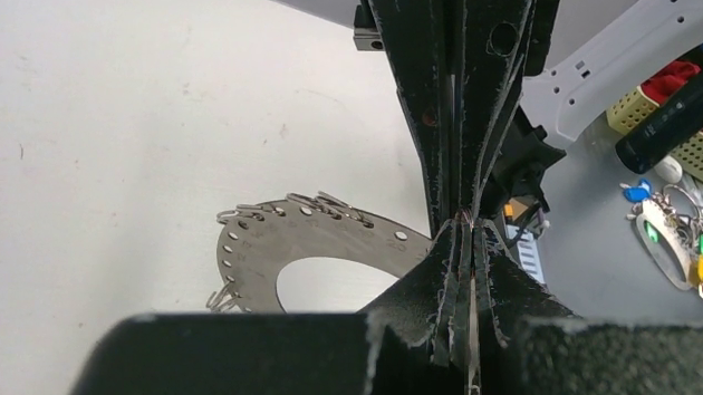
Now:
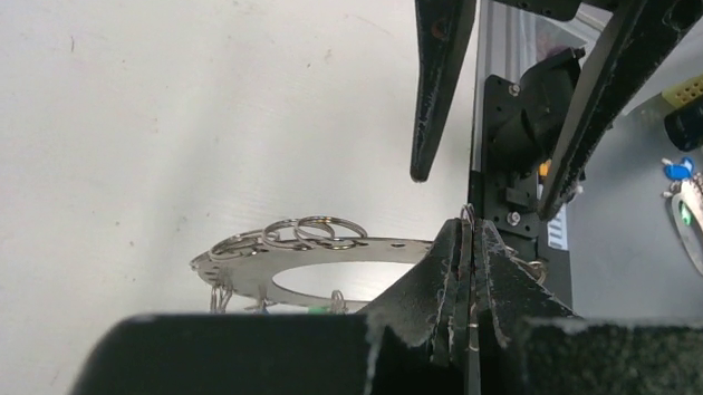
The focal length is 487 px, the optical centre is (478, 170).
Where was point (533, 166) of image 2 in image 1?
[499, 207]
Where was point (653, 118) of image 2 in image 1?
[604, 147]
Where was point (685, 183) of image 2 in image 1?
[646, 203]
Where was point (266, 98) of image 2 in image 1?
[225, 179]
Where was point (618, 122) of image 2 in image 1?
[570, 152]
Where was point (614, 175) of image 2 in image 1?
[578, 206]
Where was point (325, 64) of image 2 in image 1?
[281, 138]
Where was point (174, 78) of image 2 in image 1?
[130, 171]
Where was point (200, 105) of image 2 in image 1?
[159, 194]
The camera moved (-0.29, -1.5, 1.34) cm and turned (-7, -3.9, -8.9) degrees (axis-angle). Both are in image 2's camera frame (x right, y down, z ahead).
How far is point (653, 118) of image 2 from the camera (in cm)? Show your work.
Same point in image 1: (604, 147)
Lens distortion: small
Corrected for the turn = (604, 147) rotated by (7, 3.9, 8.9) degrees = (648, 109)
Shift in y = 109 - 118 = -9 px, too small to triangulate
Depth by eye ≈ 74.8 cm
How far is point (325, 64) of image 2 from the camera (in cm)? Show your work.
Same point in image 1: (281, 138)
Lens distortion: small
Corrected for the turn = (281, 138) rotated by (7, 3.9, 8.9) degrees = (327, 52)
Shift in y = 52 - 64 = -12 px
Pixels from centre = 52 - 170 = -118 px
Depth = (focal length × move down - pixels from centre × move ahead) / shift = (487 × (-1.5) - (-118) × 1.34) / (-12) = (-730.5 - (-158.12)) / (-12) = -572.38 / (-12) = 47.7 cm
